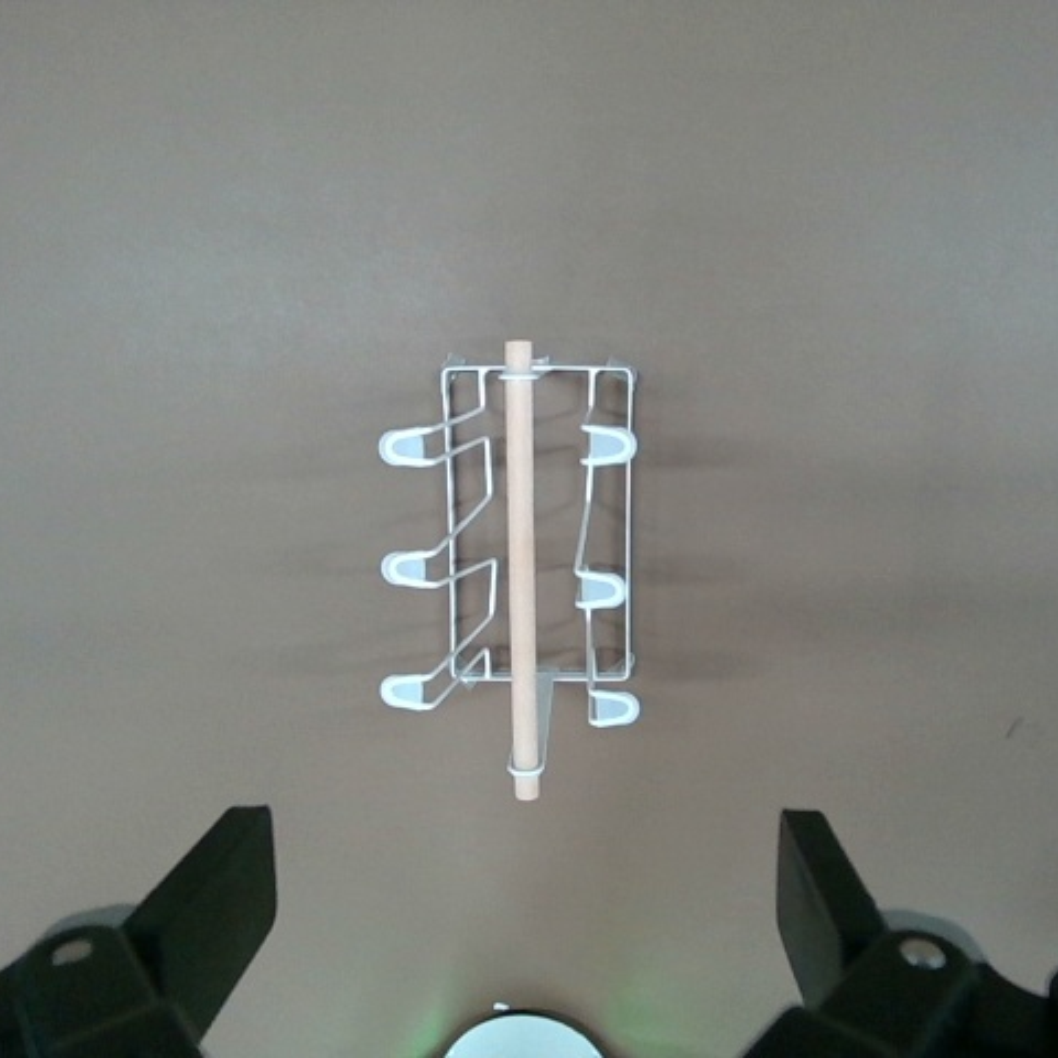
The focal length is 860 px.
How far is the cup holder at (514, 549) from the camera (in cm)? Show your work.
True size ≈ 22.9 cm
Edge pixels: (507, 345), (510, 772)
Apparent size = √((510 − 507)² + (772 − 345)²) = 427 px
Distance = focal length × true size ÷ apparent size = 860 × 22.9 ÷ 427 = 46.1 cm
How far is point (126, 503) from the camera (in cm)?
62.6
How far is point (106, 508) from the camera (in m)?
0.63
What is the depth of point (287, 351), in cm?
60.2
